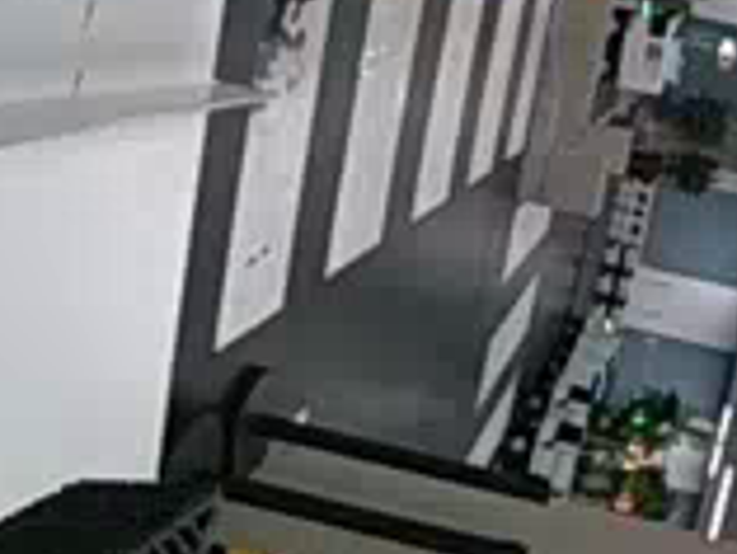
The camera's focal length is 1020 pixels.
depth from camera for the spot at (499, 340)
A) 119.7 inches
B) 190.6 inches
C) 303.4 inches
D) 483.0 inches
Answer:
C) 303.4 inches
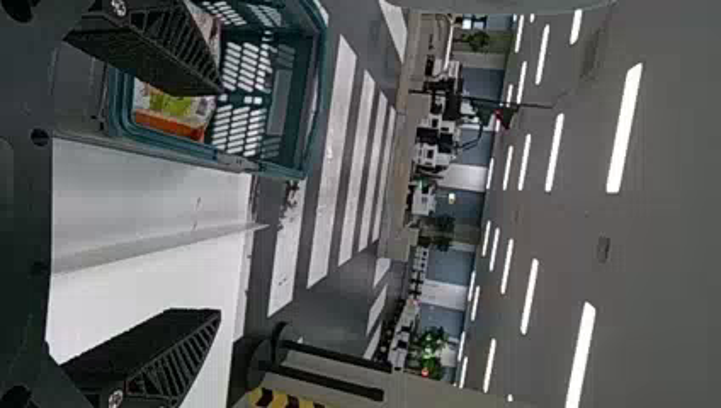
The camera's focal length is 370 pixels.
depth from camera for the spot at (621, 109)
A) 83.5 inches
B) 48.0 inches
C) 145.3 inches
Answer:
C) 145.3 inches
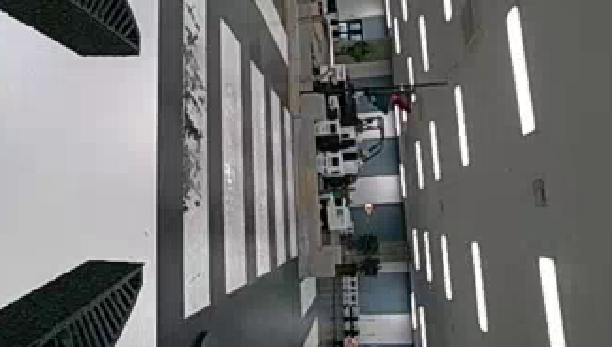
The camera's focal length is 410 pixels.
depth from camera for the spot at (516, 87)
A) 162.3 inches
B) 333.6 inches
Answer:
A) 162.3 inches
